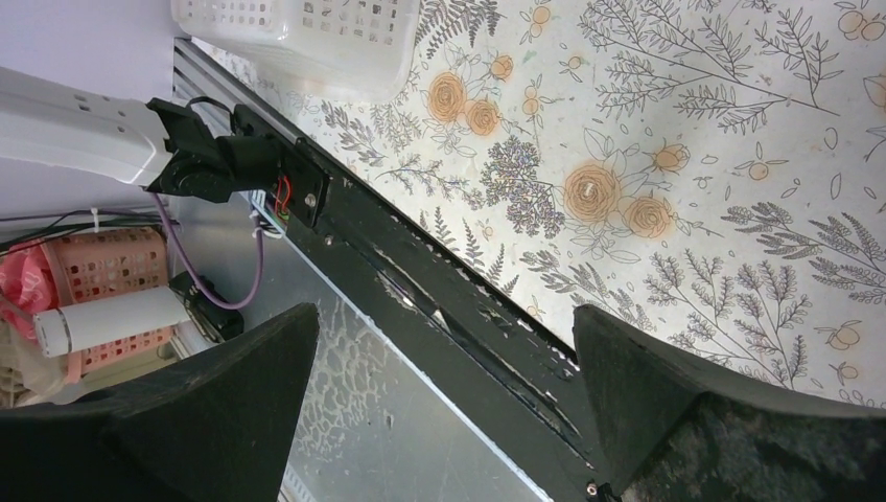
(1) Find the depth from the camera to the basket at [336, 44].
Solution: 358mm
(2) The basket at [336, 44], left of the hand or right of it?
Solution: Left
